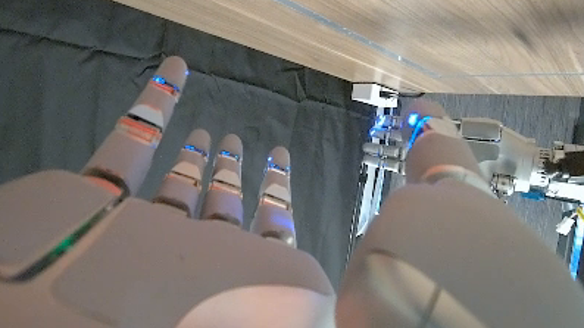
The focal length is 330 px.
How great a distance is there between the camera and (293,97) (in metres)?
0.914

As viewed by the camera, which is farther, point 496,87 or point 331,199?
point 331,199

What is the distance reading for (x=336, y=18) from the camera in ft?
1.461

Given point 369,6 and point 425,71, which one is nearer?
point 369,6

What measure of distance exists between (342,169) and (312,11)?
751 mm

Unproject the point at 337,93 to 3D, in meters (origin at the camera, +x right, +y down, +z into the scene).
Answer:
(0.143, -0.208, 1.021)

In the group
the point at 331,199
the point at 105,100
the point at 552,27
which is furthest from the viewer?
the point at 331,199

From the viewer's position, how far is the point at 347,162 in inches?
45.10

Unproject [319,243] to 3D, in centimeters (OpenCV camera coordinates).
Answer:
(9.7, 25.4, 116.2)

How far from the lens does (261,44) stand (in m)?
0.658

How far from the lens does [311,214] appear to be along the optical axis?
108.8 centimetres

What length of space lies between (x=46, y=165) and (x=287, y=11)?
50.8 cm

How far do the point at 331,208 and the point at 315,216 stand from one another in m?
0.076

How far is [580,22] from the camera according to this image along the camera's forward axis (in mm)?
359

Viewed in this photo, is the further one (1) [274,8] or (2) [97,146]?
(2) [97,146]

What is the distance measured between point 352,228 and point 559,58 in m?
0.872

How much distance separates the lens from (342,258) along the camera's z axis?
1.269 meters

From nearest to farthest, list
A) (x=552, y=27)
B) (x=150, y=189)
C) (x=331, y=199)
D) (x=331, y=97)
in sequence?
(x=552, y=27) → (x=150, y=189) → (x=331, y=97) → (x=331, y=199)

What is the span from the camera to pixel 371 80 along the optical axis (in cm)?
87.1

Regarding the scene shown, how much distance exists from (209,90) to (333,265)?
2.578 feet

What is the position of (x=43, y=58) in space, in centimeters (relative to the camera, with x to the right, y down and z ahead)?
(-42.5, -16.8, 53.8)

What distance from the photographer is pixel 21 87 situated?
532mm

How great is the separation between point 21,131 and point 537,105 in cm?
210.4
